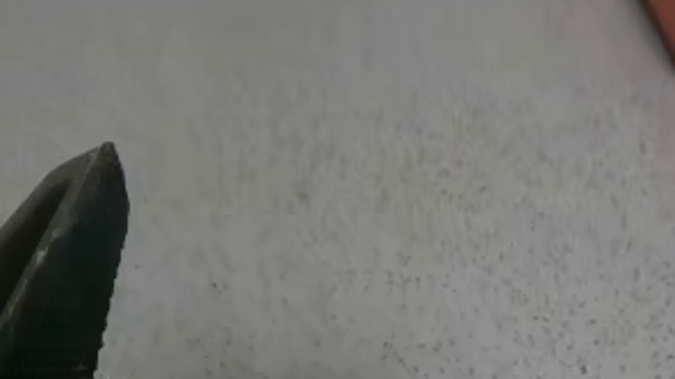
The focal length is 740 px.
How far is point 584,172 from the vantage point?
0.494 m

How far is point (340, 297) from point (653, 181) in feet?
0.725

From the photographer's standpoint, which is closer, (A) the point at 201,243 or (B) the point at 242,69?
(A) the point at 201,243

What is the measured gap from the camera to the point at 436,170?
0.510 metres

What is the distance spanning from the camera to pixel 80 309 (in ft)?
0.324

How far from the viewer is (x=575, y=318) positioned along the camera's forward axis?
433 mm

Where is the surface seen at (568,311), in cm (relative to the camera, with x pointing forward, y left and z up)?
(43.6, -13.8, -7.3)

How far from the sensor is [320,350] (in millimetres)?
440

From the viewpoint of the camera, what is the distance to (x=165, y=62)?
24.00 inches

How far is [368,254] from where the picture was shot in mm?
476

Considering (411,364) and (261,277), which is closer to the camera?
(411,364)

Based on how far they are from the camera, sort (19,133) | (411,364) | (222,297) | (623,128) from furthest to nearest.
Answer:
(19,133), (623,128), (222,297), (411,364)

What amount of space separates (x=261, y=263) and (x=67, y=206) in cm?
38.5

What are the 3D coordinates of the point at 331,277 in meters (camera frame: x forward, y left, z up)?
(0.469, 0.003, -0.056)

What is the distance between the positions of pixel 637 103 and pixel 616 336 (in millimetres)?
186

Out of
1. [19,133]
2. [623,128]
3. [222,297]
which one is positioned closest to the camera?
[222,297]

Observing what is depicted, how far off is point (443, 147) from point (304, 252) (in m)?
0.126

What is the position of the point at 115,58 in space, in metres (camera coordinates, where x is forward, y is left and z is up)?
(0.621, 0.186, 0.110)

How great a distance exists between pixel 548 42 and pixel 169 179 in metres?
0.307

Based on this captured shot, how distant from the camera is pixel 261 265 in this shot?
1.578 ft

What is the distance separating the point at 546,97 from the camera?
540mm

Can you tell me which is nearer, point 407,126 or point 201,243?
point 201,243

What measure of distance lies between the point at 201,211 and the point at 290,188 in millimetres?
63
